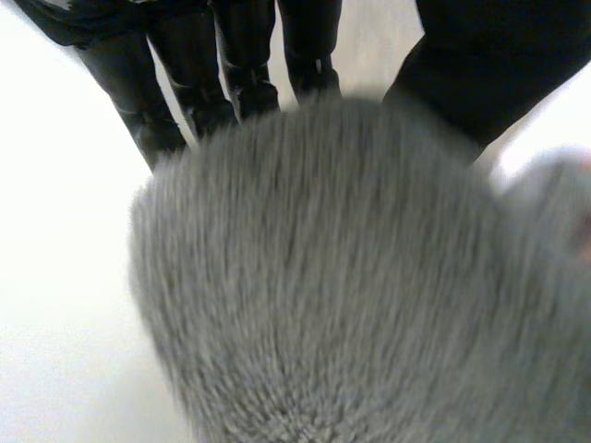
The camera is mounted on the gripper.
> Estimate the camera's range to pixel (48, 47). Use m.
0.475 meters
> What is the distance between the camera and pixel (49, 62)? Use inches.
17.9 inches
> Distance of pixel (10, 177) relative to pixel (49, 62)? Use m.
0.178 meters
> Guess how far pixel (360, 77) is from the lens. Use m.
0.484 meters
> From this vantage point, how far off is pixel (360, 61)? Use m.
0.479 meters
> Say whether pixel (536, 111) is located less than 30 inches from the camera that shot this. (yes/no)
yes
